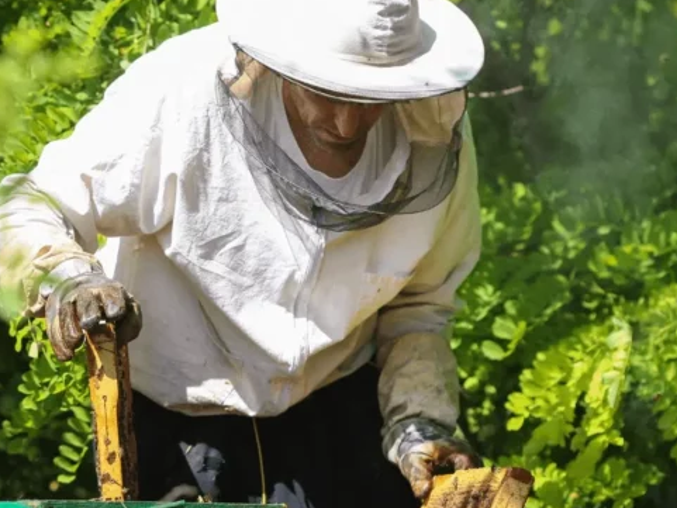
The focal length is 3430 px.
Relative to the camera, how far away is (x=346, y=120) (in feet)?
17.8

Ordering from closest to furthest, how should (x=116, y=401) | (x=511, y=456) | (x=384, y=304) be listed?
(x=116, y=401), (x=384, y=304), (x=511, y=456)

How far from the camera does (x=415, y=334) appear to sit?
5.99 meters

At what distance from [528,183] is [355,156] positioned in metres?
2.57

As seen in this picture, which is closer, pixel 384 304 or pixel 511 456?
pixel 384 304

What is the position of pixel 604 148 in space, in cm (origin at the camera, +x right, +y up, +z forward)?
(63, 25, 813)

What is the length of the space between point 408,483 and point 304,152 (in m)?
0.64

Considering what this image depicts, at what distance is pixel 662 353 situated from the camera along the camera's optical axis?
7.10 meters

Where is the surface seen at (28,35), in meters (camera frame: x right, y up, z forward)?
(-0.63, 0.44, 6.95)

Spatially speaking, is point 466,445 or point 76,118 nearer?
point 466,445

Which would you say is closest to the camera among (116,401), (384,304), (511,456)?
(116,401)

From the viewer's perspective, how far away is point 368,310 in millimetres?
5726

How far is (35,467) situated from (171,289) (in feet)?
8.81

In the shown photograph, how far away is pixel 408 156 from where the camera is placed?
566 cm

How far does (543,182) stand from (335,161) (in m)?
2.35

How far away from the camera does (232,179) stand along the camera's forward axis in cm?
552

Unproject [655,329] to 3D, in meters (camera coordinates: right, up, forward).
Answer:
(0.66, -0.16, 7.18)

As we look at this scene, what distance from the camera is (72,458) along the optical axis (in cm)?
708

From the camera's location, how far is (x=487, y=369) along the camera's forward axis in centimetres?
756

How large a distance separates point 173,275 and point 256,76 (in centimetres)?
39

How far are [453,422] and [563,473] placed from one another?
142 cm

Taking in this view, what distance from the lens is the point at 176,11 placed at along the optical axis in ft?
23.2

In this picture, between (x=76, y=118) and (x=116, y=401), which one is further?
(x=76, y=118)
